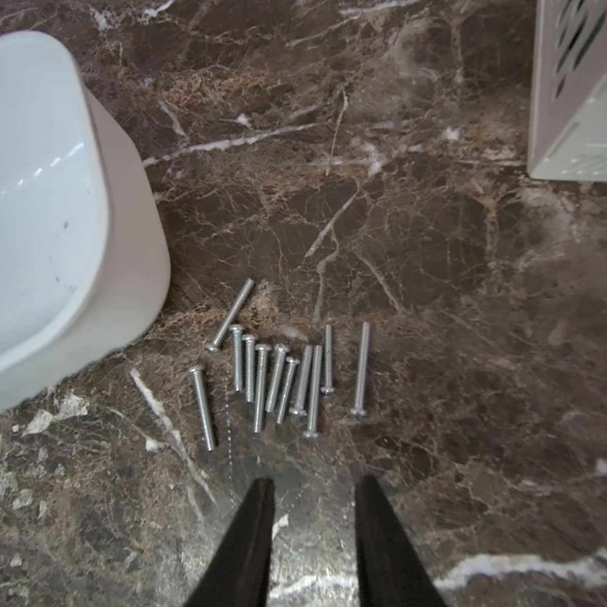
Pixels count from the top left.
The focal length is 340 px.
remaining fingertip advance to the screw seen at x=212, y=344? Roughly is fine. Around 10 cm forward.
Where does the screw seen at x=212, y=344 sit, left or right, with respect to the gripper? Left, no doubt.
